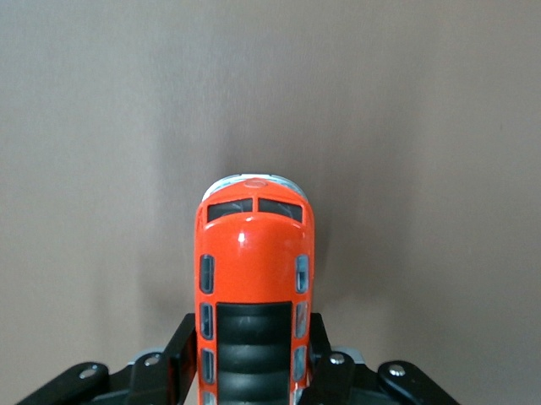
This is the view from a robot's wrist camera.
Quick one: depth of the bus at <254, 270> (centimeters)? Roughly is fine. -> 12 cm
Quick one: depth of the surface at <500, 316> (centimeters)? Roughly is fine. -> 18 cm
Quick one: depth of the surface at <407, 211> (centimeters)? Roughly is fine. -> 17 cm
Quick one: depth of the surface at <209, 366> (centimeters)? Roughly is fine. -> 12 cm
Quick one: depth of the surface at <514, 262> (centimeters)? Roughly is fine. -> 18 cm
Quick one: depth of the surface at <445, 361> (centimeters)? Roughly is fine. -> 19 cm
